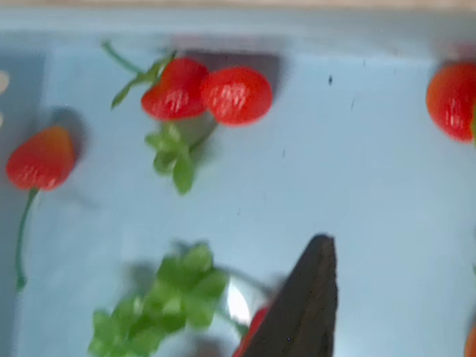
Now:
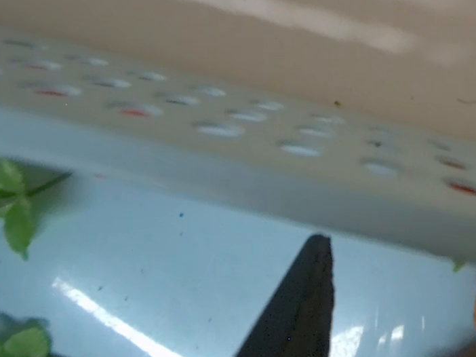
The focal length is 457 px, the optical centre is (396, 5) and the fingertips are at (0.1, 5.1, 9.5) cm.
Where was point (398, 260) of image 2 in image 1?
[437, 161]
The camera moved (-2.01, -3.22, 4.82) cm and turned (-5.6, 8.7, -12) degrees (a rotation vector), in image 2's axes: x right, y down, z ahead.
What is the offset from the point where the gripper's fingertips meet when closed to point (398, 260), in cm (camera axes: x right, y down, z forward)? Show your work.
Match in image 1: (437, 161)
Lens distortion: small
Without the rotation = (437, 161) rotated by (5.6, -8.7, 12) degrees = (340, 111)
Parallax in y = 111 - 260 = -149 px
Pixels from centre = 111 - 5 = 106 px
Depth = (focal length * move down - pixels from centre * move ahead) / parallax = (457 * (-3.22) - 106 * 4.82) / (-149) = (-1471.54 - 510.92) / (-149) = -1982.46 / (-149) = 13.3 cm
Right of the camera ~ 0.1 cm
Down from the camera ~ 6.9 cm
Offset = (right, down, depth) - fingertips = (0.1, 6.9, 13.3) - (0.1, 5.1, 9.5) = (0.0, 1.8, 3.8) cm
Would closing now pinch that exact spot? no
